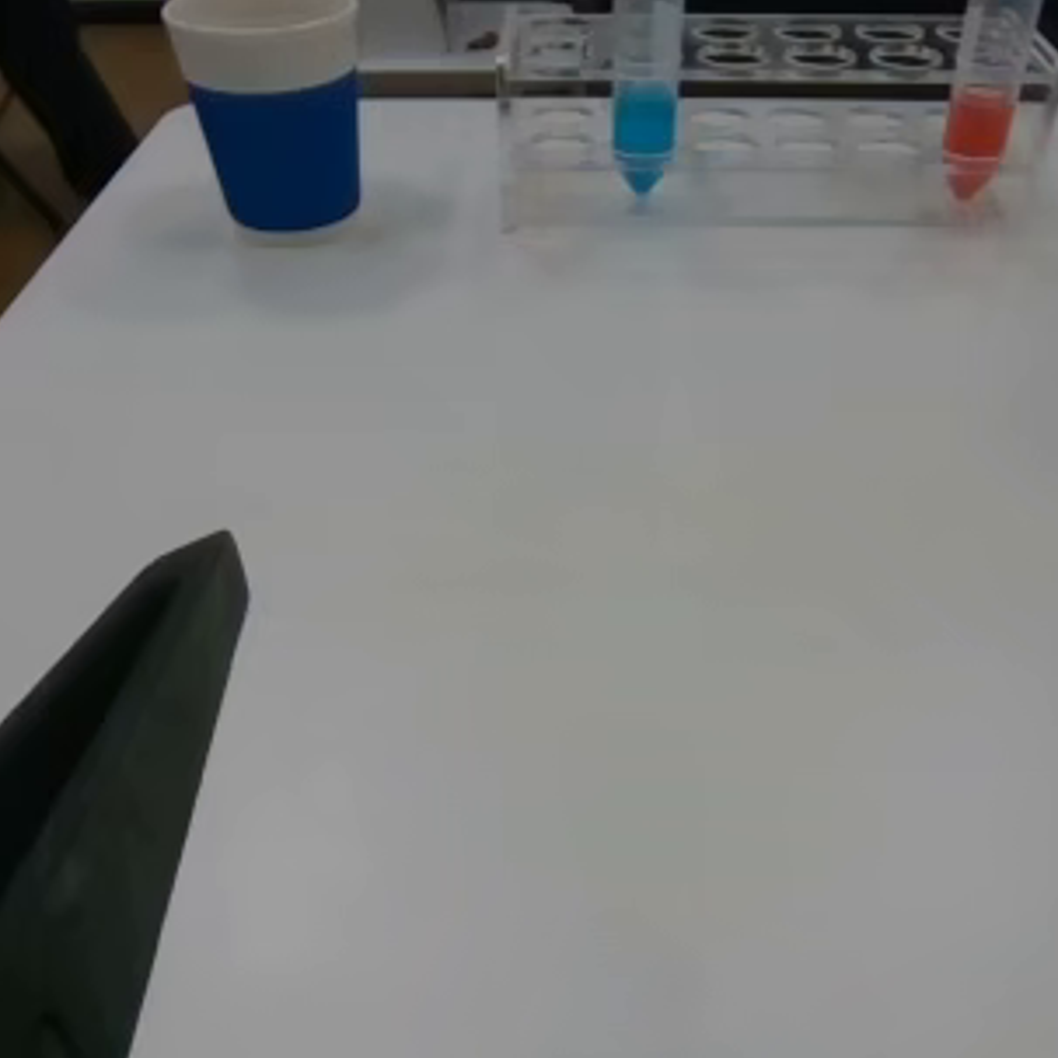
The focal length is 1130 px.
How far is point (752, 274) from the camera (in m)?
0.476
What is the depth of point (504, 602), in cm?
32.8
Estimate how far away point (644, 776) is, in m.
0.281
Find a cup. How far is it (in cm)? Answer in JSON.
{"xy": [263, 47], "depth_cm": 43.0}
